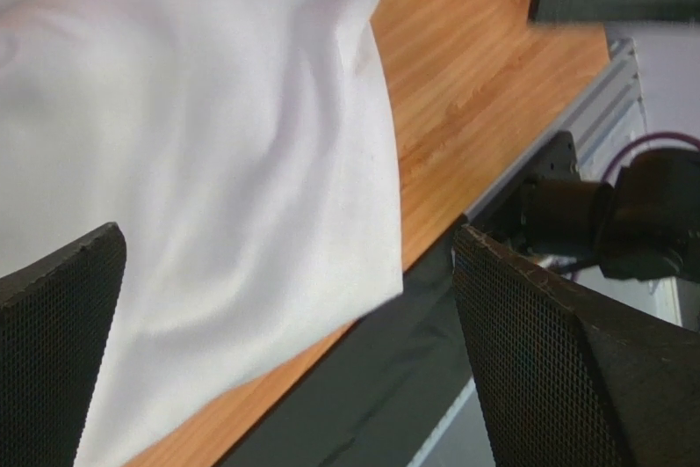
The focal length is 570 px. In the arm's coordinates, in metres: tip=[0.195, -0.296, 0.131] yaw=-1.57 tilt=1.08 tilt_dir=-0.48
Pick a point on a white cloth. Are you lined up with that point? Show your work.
White cloth: at (155, 98)
Going straight down, the gripper lands at: (135, 219)
Error right in the picture ≈ 0.009 m
Error up in the picture ≈ 0.048 m
Picture right, in the arm's axes = (cos(yaw), sin(yaw)) = (cos(-1.57), sin(-1.57)) = (0.001, -1.000)
Picture up, in the arm's axes = (-sin(yaw), cos(yaw)) = (1.000, 0.001)
Move = error right * picture right + error up * picture up = 0.009 * (0.001, -1.000) + 0.048 * (1.000, 0.001) = (0.048, -0.009) m
Target = tip + move = (0.195, -0.296) + (0.048, -0.009) = (0.243, -0.305) m
Length of the move = sqrt(0.048^2 + (-0.009)^2) = 0.049 m
Lined up (within 0.02 m)? 0.049 >= 0.02, so no
